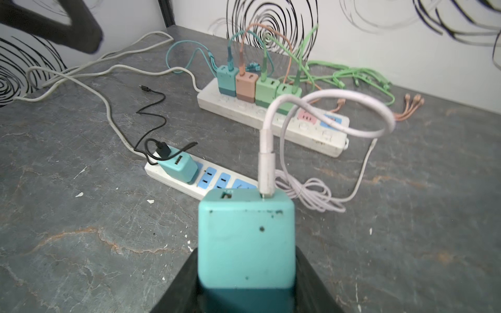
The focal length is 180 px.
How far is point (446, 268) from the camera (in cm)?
21.6
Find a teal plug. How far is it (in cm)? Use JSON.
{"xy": [225, 75], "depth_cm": 33.7}
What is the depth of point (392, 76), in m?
0.46
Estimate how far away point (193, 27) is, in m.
0.70
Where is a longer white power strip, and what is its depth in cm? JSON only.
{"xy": [308, 132], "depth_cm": 30.9}
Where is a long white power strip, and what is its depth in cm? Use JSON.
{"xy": [214, 176], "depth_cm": 26.1}
